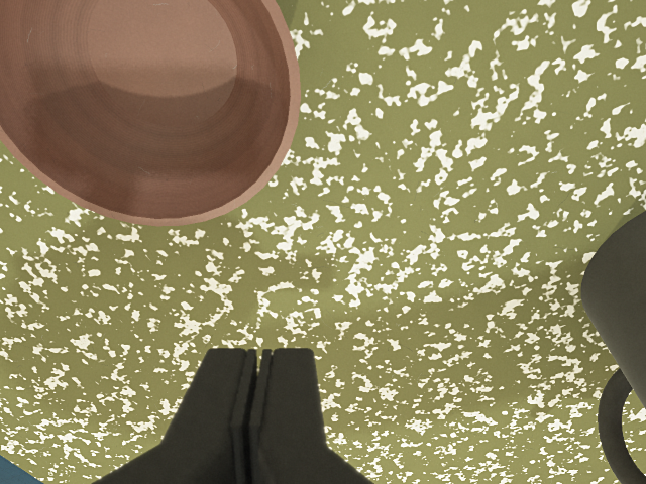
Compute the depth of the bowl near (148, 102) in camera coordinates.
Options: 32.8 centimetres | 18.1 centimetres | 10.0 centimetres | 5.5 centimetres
18.1 centimetres
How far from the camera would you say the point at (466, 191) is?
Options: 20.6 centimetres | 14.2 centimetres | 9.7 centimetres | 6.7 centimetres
20.6 centimetres
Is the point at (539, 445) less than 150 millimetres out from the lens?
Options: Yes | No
No
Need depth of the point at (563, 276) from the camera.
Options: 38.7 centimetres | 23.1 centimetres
23.1 centimetres
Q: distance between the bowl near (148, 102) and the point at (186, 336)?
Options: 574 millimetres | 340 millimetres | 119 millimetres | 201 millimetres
119 millimetres
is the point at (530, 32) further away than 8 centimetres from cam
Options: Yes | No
Yes
